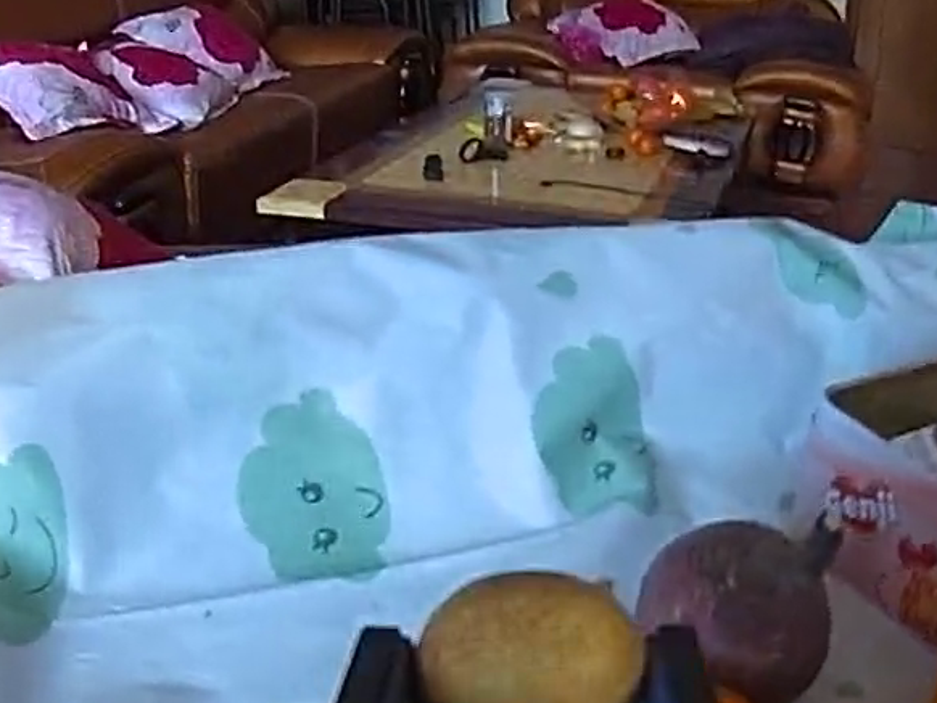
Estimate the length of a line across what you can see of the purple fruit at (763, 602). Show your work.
Real size ≈ 4.6 cm
Edge pixels: (678, 536), (827, 651)
Size in pixels = sqrt((827 - 678)^2 + (651 - 536)^2) = 188 px
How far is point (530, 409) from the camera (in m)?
0.31
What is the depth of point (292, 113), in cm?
266.8
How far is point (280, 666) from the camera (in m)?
0.24
